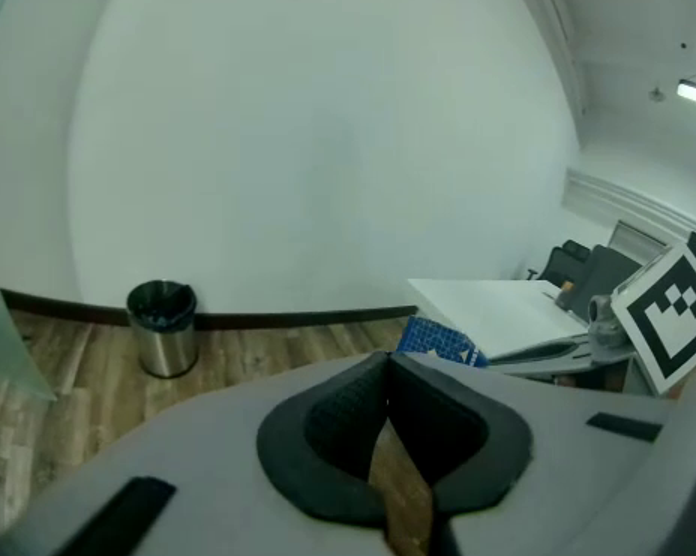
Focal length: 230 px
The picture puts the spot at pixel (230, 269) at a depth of 917 mm.
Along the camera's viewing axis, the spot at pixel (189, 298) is 785 mm out.
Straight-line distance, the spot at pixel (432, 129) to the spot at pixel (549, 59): 1675 mm.
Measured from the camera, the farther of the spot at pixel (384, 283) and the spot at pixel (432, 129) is the spot at pixel (384, 283).
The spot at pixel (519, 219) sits 1801 mm from the camera.
